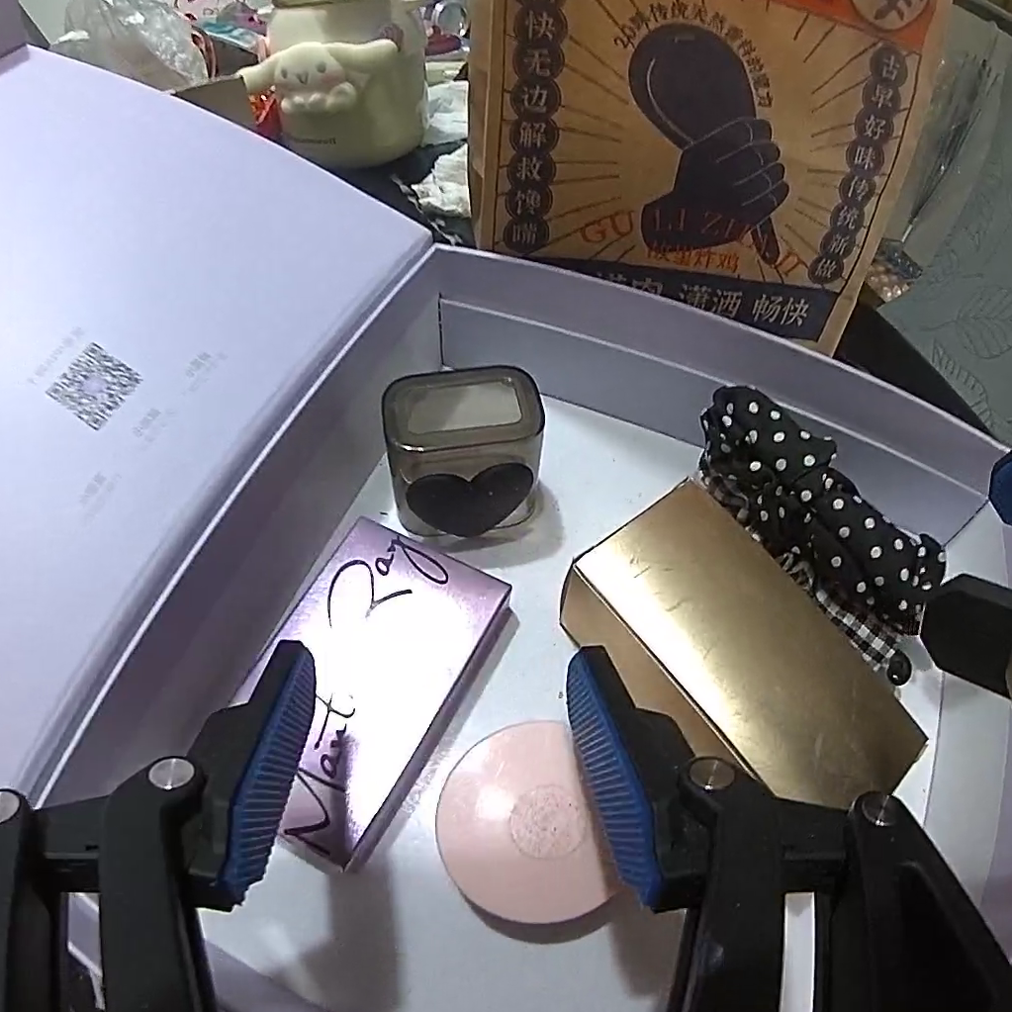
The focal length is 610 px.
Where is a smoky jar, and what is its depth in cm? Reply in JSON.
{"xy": [464, 454], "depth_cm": 16.0}
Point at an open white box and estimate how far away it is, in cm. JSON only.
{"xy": [783, 354], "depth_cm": 16.2}
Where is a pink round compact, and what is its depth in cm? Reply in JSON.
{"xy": [528, 830], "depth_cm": 12.1}
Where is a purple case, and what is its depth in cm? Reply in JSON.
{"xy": [390, 682], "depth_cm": 15.1}
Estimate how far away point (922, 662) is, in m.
0.152
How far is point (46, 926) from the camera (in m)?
0.051
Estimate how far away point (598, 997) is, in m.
0.112
